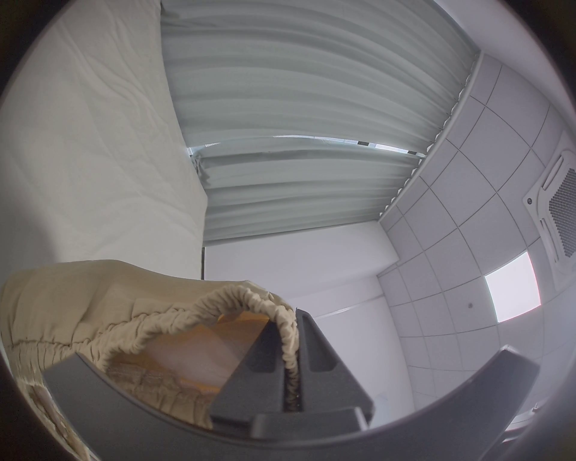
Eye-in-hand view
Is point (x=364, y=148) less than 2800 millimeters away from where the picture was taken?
Yes.
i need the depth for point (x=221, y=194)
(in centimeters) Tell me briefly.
Point (x=221, y=194) has a depth from the camera of 147.8 centimeters.
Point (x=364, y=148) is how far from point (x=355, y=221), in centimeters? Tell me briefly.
The straight-line distance between point (x=355, y=221) and point (x=364, y=148) is 134.0 centimeters.
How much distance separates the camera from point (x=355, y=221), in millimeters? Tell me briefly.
In this image, the depth of point (x=355, y=221) is roughly 2414 millimeters.
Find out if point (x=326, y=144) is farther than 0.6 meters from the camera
Yes.
